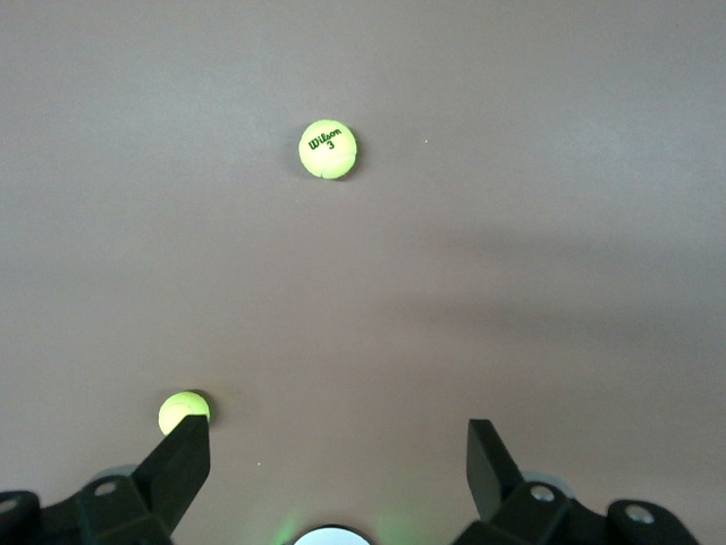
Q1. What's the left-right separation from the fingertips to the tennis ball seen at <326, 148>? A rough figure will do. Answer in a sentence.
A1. To be in line with the tennis ball seen at <326, 148>, the fingertips should slide 4 cm to the left.

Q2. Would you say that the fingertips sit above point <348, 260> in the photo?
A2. No.

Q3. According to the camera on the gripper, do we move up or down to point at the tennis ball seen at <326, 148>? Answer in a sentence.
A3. To point straight at the tennis ball seen at <326, 148>, the robot's hand shifts in its camera picture up.

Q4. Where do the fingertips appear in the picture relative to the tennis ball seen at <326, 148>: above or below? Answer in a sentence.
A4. The fingertips appear below the tennis ball seen at <326, 148> in the picture.

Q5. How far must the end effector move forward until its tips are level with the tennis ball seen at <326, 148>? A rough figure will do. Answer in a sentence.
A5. The approach-axis offset between the TCP and the tennis ball seen at <326, 148> is 36 cm.

